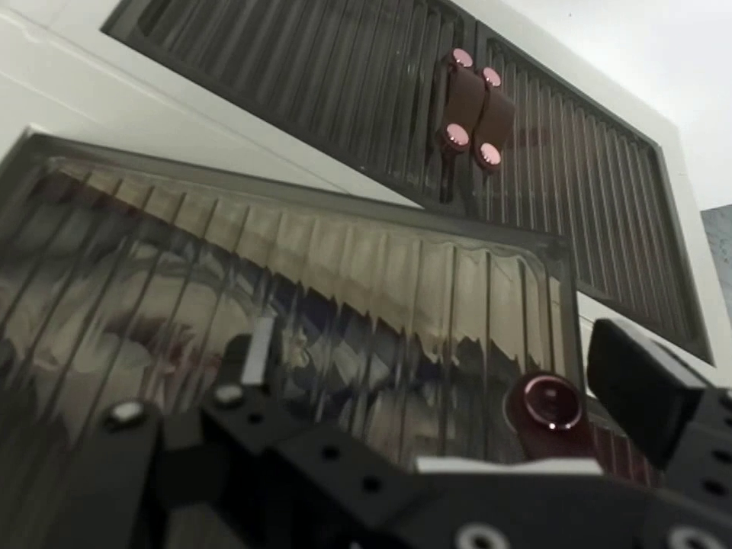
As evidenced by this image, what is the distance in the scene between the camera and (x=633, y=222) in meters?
0.387

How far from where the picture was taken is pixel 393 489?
0.084 m

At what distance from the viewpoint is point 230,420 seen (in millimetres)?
107

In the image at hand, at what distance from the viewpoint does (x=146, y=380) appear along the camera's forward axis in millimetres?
188

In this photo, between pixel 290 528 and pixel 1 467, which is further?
pixel 1 467

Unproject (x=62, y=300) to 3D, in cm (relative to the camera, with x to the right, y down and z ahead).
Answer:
(-10.4, 0.9, 18.6)

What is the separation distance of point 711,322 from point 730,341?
17 mm

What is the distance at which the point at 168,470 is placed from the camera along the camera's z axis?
4.28 inches

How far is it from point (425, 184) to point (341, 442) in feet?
0.745

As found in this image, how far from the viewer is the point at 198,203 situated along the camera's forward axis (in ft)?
0.746

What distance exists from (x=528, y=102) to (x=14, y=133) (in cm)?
32.6

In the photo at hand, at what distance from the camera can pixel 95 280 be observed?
0.195m

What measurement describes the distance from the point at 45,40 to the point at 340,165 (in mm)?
140

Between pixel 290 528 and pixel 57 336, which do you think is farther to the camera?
pixel 57 336

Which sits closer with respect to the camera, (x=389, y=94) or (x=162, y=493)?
(x=162, y=493)

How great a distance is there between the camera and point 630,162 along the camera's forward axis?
43.1 cm

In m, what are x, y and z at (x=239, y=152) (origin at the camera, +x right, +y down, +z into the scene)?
(-0.057, -0.055, 0.251)

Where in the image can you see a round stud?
[552,415]
